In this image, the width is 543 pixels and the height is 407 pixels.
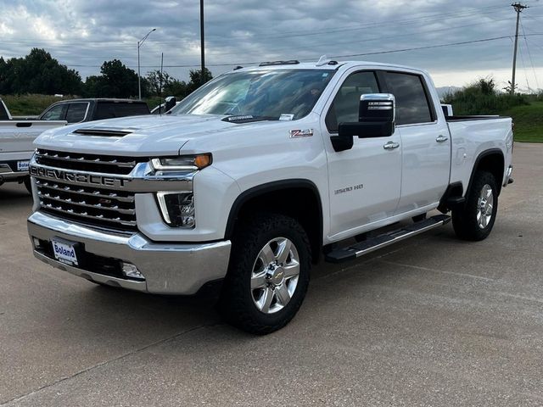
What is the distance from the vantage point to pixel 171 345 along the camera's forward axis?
392 cm

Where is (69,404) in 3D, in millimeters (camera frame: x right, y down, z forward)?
(-1134, 1129, 3129)

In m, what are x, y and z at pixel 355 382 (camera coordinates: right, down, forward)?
(0.50, 1.08, 3.35)

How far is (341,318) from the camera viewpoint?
14.4ft

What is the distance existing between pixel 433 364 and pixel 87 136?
9.26ft

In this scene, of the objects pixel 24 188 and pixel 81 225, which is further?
pixel 24 188

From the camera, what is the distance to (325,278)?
5473mm

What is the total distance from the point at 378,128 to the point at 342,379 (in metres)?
1.88

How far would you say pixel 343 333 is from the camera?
13.4 feet

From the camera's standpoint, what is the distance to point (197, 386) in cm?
333

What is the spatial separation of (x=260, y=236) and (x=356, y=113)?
170 cm

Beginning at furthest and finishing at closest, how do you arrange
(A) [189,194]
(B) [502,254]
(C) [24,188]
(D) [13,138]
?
(C) [24,188] → (D) [13,138] → (B) [502,254] → (A) [189,194]

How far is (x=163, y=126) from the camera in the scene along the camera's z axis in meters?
3.96

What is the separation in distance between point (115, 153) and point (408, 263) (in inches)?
143

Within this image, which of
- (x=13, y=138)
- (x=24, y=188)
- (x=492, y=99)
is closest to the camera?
(x=13, y=138)

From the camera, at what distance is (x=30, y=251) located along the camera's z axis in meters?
6.49

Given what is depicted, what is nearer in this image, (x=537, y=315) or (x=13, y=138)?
(x=537, y=315)

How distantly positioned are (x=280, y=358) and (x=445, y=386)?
41.4 inches

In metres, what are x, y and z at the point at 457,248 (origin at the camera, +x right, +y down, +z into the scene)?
(2.23, 0.53, 6.70)

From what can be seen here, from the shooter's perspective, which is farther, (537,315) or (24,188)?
(24,188)

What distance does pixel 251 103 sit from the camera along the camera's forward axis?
4.85 meters

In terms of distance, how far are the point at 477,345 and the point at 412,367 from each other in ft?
2.06

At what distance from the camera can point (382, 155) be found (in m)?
4.94
